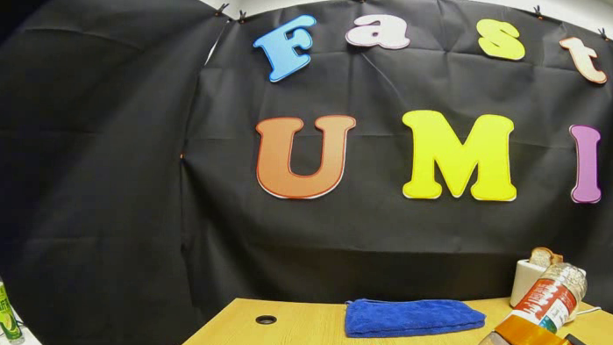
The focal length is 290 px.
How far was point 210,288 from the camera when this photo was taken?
0.787 m

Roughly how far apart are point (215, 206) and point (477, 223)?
0.767m

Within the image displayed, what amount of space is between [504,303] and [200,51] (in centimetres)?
145.0

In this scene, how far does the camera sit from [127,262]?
64.2 centimetres

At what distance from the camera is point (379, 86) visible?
0.850 metres

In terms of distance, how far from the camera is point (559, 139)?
2.040 feet

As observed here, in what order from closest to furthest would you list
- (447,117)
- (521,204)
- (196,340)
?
(196,340) → (521,204) → (447,117)

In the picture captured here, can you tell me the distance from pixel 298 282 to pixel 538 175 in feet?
2.622

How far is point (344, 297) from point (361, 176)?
38.8cm

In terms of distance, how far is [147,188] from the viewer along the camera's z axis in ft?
2.474

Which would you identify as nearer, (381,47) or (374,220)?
(374,220)

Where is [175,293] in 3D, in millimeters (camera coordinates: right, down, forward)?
(-432, 392, 739)

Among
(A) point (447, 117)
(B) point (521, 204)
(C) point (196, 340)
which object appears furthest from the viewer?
(A) point (447, 117)

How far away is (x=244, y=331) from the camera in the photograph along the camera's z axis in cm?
51.8

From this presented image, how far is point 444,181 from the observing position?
0.699 m

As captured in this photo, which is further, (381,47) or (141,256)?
(381,47)

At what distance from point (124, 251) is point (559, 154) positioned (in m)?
1.319

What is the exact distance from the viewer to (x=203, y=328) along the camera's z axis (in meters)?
0.518

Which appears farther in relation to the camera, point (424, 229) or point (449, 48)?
point (449, 48)

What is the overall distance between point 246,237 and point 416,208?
491 millimetres

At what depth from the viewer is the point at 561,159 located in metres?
0.598

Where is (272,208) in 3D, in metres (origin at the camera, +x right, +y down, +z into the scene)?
(-0.099, 0.114, 0.797)

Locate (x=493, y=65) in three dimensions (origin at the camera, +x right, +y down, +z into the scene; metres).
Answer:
(0.600, -0.477, 0.761)
